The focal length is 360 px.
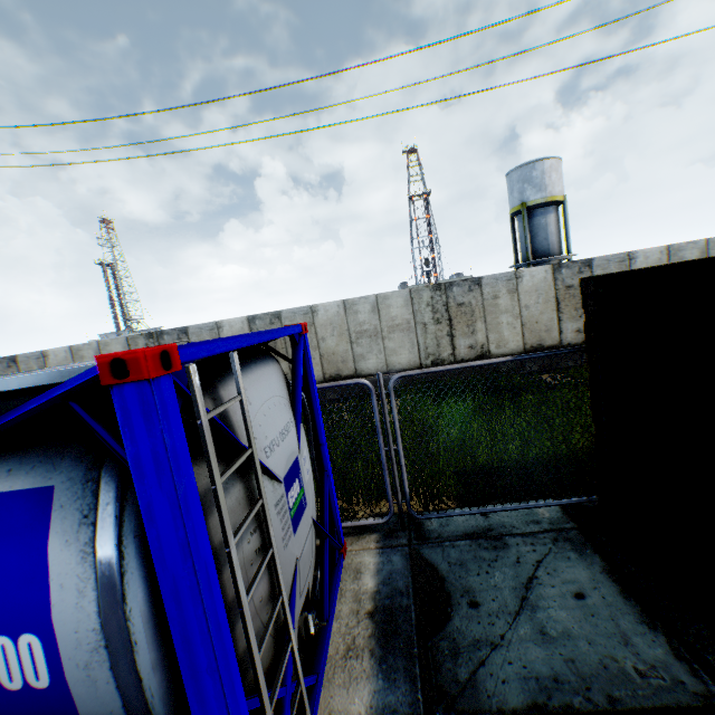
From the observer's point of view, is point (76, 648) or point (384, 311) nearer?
point (76, 648)

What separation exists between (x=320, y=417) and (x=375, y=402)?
2.54 feet

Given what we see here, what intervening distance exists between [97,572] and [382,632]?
108 inches

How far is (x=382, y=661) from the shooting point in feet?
10.3

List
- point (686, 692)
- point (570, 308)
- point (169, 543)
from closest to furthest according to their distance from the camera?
point (169, 543), point (686, 692), point (570, 308)

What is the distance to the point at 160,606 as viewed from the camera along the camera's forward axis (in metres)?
1.72

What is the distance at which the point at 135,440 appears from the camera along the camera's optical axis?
1532mm

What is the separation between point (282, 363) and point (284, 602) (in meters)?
11.4

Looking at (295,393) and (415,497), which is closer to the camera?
(295,393)

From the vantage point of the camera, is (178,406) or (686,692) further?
(686,692)

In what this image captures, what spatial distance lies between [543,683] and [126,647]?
2965 mm

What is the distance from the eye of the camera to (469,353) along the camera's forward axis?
42.4 ft

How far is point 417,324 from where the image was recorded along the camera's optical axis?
12.9m

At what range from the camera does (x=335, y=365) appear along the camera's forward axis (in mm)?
13375

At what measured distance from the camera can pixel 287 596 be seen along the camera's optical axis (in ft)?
8.75

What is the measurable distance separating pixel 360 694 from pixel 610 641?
2.12 m

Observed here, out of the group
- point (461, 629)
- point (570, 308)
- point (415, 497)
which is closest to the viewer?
point (461, 629)

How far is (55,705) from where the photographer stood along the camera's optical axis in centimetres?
180

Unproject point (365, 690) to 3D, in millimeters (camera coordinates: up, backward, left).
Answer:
(-2716, -2912, -68)

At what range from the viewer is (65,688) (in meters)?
1.78

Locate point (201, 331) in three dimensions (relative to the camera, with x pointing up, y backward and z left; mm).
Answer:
(1000, -13617, 5936)

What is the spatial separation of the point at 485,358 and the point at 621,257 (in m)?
5.56

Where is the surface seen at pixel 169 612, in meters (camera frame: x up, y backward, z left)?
(-1.17, -1.63, 0.86)
